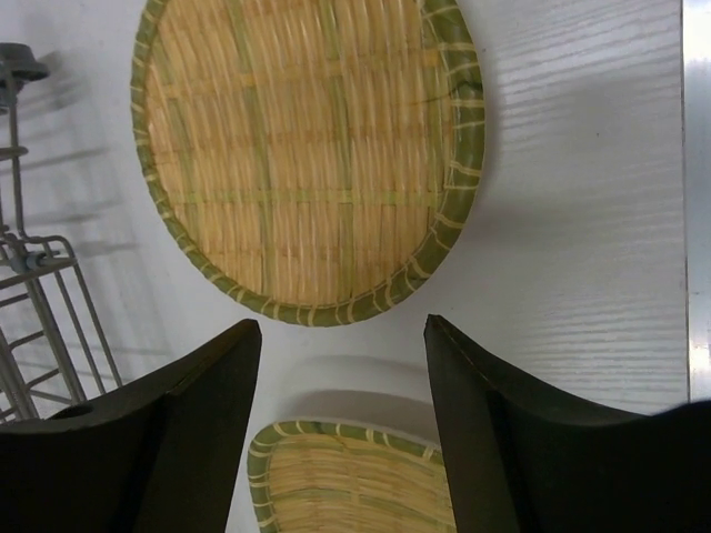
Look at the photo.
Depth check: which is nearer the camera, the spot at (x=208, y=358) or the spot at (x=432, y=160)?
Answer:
spot at (x=208, y=358)
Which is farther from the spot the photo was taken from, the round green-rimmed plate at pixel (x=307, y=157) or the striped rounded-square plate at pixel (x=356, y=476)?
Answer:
striped rounded-square plate
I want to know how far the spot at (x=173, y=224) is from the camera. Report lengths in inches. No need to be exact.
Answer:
9
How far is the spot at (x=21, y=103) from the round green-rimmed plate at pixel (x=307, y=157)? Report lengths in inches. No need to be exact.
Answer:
9
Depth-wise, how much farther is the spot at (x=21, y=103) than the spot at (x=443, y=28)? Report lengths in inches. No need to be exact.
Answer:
5
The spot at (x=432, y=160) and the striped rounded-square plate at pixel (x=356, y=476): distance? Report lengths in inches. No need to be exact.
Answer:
7
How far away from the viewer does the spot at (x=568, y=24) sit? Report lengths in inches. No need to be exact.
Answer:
6
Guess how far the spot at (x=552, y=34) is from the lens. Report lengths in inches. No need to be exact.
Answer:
6
